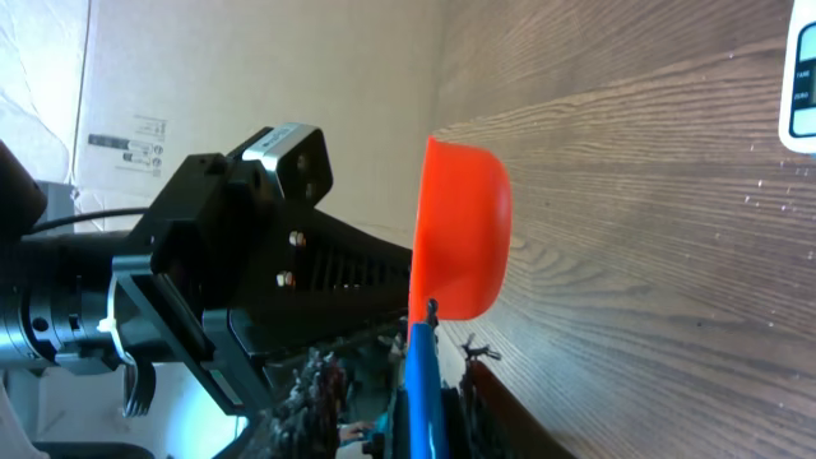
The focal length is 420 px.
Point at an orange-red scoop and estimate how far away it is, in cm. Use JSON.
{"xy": [466, 196], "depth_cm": 13.3}
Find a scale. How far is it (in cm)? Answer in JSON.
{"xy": [797, 112], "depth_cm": 21.2}
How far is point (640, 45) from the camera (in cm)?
34.1
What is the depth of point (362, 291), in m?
0.153
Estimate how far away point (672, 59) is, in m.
0.309
